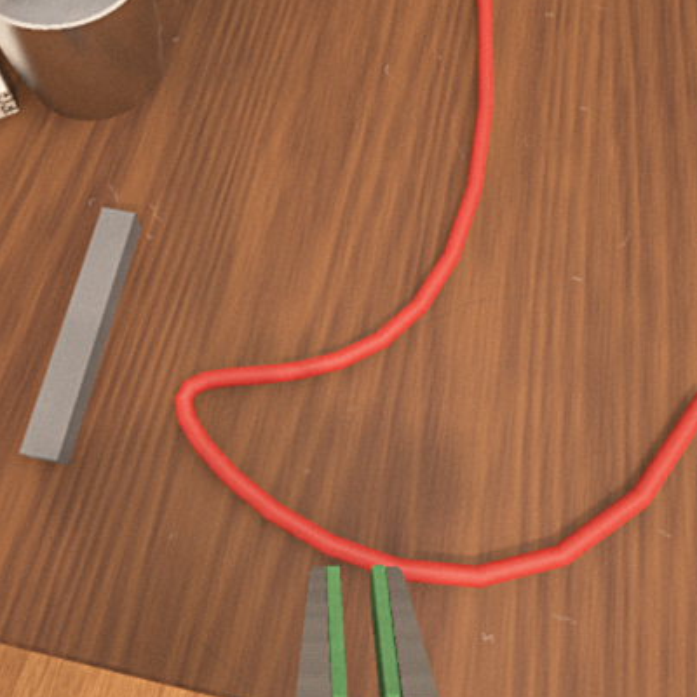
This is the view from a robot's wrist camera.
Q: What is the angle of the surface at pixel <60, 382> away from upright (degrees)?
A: 90°
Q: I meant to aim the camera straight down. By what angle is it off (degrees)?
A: 18°
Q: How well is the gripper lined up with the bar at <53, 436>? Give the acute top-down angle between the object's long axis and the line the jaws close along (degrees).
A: 80°
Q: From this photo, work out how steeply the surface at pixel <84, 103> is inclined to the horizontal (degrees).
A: 83°
